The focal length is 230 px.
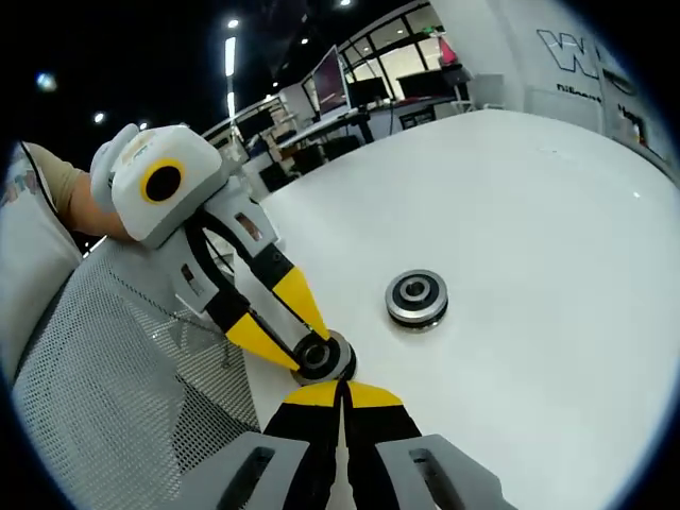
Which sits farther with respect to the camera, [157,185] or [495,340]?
[495,340]

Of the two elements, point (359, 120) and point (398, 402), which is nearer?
point (398, 402)

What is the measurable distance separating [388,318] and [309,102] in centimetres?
522.3

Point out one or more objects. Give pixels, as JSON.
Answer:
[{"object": "black rubber ring", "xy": [342, 360]}]

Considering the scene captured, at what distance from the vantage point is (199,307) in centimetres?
11.9

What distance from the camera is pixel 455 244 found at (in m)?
0.182

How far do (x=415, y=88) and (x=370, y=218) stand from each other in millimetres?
3062

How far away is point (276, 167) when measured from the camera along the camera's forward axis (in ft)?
10.419

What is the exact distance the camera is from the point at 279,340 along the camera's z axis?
0.131m

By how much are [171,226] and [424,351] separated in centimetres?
18.0

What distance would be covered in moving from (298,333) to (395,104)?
7.114 feet

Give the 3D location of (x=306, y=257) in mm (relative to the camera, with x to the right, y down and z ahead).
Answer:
(-42, -14, 254)

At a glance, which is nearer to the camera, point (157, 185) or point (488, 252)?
point (157, 185)

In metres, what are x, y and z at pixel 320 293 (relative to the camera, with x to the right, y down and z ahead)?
(-0.021, 0.022, 0.203)

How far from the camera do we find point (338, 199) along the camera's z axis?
34.0 cm

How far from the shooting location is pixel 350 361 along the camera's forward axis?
0.421ft

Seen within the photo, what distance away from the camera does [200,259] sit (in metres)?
0.128

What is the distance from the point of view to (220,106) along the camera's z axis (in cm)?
301.5
